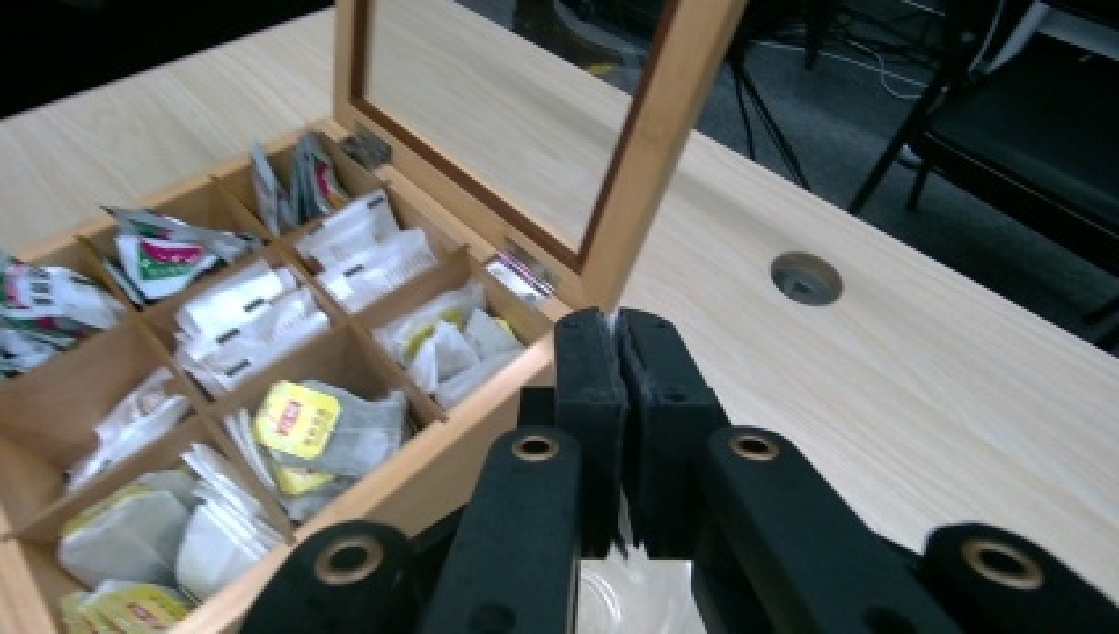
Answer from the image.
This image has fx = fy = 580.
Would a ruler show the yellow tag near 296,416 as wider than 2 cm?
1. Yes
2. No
1
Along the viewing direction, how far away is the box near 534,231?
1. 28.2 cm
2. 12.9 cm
1
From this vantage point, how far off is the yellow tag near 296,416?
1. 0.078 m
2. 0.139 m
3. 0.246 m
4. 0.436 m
3
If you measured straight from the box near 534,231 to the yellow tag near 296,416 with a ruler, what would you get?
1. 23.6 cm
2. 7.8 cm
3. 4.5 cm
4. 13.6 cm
4
